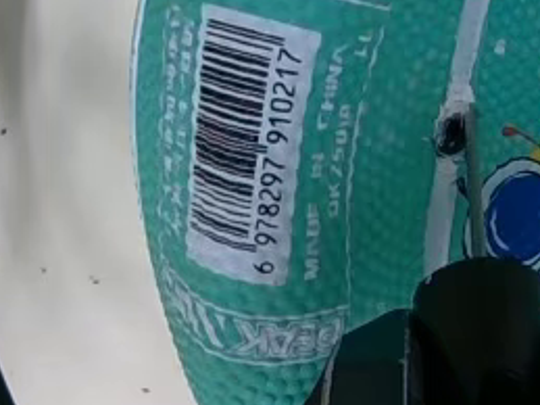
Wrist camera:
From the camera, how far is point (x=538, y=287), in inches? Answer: 3.5 inches.
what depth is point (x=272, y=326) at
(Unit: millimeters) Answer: 110 millimeters.
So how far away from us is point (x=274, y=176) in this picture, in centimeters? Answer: 10.6 centimeters.
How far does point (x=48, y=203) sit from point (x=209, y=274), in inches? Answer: 3.3 inches.
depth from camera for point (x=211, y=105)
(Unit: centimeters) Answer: 10.5 centimeters.
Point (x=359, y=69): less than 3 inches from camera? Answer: Nope.
